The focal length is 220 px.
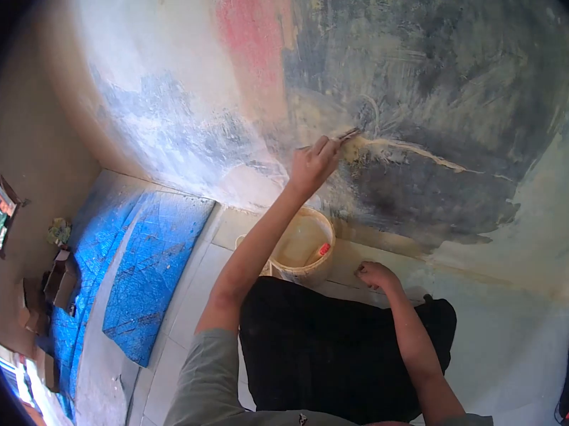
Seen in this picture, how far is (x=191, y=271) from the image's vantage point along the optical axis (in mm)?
739

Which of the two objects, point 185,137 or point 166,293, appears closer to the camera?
point 185,137

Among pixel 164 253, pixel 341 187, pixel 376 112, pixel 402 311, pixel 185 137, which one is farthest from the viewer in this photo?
pixel 164 253

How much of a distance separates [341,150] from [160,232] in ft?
2.698

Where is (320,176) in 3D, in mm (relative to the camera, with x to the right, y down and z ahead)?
(64, -65, 388)

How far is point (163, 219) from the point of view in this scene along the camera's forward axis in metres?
0.887

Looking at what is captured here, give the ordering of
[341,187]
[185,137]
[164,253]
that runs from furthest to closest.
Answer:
[164,253] → [185,137] → [341,187]

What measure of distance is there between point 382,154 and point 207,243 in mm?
680

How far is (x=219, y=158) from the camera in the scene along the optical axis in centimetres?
62.8

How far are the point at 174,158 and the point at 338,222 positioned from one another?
0.638m

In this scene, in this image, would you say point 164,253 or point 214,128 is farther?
point 164,253

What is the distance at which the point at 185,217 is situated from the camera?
0.858m

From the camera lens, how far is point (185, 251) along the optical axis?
0.772 metres

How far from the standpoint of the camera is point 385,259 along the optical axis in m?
0.674

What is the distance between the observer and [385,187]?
45.9 centimetres

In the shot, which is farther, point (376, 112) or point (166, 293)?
point (166, 293)

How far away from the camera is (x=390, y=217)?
52.7cm

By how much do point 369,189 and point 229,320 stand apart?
404mm

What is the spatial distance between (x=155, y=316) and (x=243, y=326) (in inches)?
16.65

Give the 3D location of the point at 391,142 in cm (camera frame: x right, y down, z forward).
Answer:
(19.4, -13.2, 35.3)

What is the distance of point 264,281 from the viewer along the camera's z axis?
0.533 meters

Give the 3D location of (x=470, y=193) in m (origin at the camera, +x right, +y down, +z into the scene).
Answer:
(0.387, -0.045, 0.334)

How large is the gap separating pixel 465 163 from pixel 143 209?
4.063 feet
